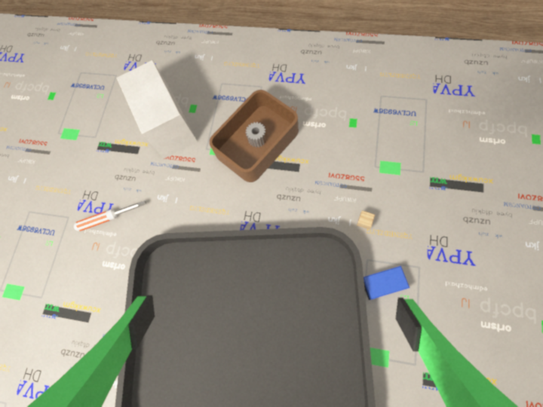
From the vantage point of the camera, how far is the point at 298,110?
1.669ft

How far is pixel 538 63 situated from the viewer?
494 millimetres

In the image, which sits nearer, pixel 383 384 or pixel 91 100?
pixel 383 384

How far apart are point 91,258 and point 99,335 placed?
3.91 inches

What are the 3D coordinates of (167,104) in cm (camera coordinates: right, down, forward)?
(-13.0, -12.3, 44.7)

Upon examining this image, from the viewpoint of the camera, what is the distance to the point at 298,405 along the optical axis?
0.393 m

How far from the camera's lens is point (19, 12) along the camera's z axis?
1561mm

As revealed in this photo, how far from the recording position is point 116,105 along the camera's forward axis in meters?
0.543

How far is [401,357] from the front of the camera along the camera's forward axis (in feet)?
1.313

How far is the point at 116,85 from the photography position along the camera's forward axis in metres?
0.554

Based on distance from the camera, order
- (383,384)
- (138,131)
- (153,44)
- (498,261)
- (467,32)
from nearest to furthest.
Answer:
1. (383,384)
2. (498,261)
3. (138,131)
4. (153,44)
5. (467,32)

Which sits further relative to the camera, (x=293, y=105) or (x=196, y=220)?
(x=293, y=105)

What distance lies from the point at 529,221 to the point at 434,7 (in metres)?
1.233

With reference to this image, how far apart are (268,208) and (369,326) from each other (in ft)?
0.617

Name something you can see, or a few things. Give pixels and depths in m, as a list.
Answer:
- box (156, 109): 0.446 m
- cube (366, 219): 0.435 m
- screwdriver (104, 217): 0.473 m
- block (385, 283): 0.411 m
- gear (256, 134): 0.474 m
- tray (250, 321): 0.425 m

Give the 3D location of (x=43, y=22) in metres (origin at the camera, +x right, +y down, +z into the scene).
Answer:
(-0.387, -0.307, 0.609)

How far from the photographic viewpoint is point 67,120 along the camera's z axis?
1.782 feet

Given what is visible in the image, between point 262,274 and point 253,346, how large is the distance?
8.3 centimetres
